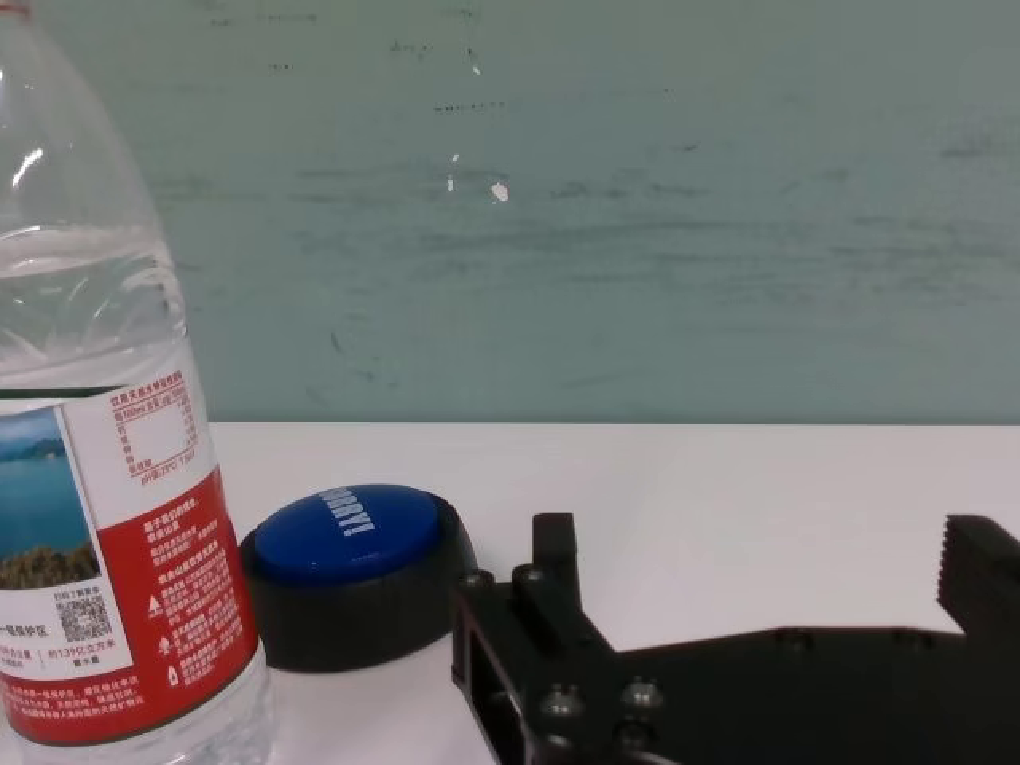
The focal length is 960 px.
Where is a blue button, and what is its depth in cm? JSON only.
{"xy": [345, 534], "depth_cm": 32.4}
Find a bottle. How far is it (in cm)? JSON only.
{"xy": [133, 662], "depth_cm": 22.7}
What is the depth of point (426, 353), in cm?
52.7
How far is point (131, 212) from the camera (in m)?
0.23
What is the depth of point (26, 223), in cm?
20.5
